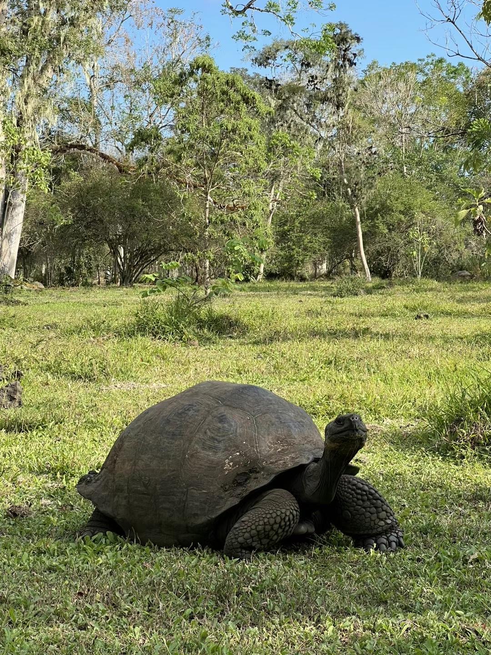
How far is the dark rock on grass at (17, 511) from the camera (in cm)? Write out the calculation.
Edges: (6, 512), (30, 512)
Actual size ≈ 15.1 cm
Size in pixels = 30 - 6 = 24 px
Focal length ≈ 650 px
Depth = focal length · actual size / size in pixels = 650 · 15.1 / 24 = 409.0 cm
